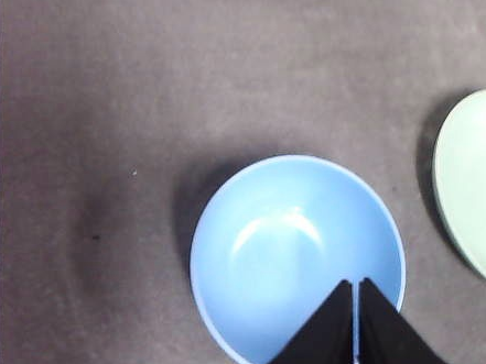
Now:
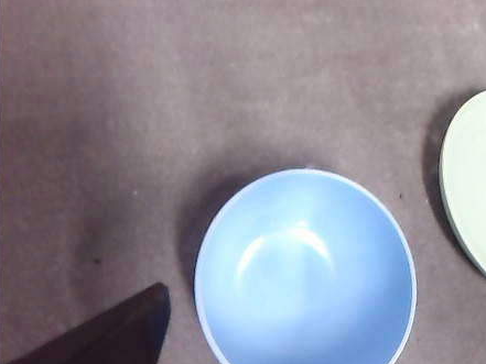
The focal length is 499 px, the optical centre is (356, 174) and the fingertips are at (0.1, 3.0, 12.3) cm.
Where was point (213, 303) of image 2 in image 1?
[208, 279]
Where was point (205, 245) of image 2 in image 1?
[201, 223]
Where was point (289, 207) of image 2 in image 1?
[284, 192]
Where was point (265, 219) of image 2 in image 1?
[260, 202]
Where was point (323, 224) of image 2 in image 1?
[317, 211]
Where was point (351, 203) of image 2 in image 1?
[345, 191]
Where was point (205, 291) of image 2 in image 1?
[200, 267]
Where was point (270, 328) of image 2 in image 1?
[262, 308]
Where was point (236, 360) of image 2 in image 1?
[228, 335]
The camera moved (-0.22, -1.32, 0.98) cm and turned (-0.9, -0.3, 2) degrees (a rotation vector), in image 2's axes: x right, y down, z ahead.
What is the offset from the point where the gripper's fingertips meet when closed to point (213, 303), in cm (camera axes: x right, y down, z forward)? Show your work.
Same point in image 1: (208, 279)
Lens distortion: small
With the camera's turn undone = (208, 279) rotated by (0.9, 0.3, -2) degrees = (215, 276)
Disparity in y = 276 - 303 = -27 px
Pixels from centre = 276 - 174 = 102 px
Depth = (focal length * move down - pixels from centre * move ahead) / disparity = (499 * (-1.32) - 102 * 0.98) / (-27) = (-658.68 - 99.96) / (-27) = -758.64 / (-27) = 28.1 cm
Right of the camera = (x - centre x) * depth / focal length = (213 - 356) * 28.1 / 499 = -8.1 cm
Down from the camera = (y - centre y) * depth / focal length = (303 - 174) * 28.1 / 499 = 7.3 cm
From the fingertips = (right, down, depth) - fingertips = (-8.1, 7.3, 28.1) - (0.1, 3.0, 12.3) = (-8.2, 4.3, 15.8) cm
If I closed now, would that point be between the fingertips? no
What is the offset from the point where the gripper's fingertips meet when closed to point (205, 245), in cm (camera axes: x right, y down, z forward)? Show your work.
Same point in image 1: (201, 223)
Lens distortion: small
With the camera's turn undone = (201, 223) rotated by (0.9, 0.3, -2) degrees = (206, 220)
Disparity in y = 220 - 245 = -25 px
Pixels from centre = 220 - 174 = 46 px
Depth = (focal length * move down - pixels from centre * move ahead) / disparity = (499 * (-1.32) - 46 * 0.98) / (-25) = (-658.68 - 45.08) / (-25) = -703.76 / (-25) = 28.2 cm
Right of the camera = (x - centre x) * depth / focal length = (205 - 356) * 28.2 / 499 = -8.5 cm
Down from the camera = (y - centre y) * depth / focal length = (245 - 174) * 28.2 / 499 = 4.0 cm
From the fingertips = (right, down, depth) - fingertips = (-8.5, 4.0, 28.2) - (0.1, 3.0, 12.3) = (-8.6, 1.0, 15.9) cm
If I closed now, would that point be between the fingertips? no
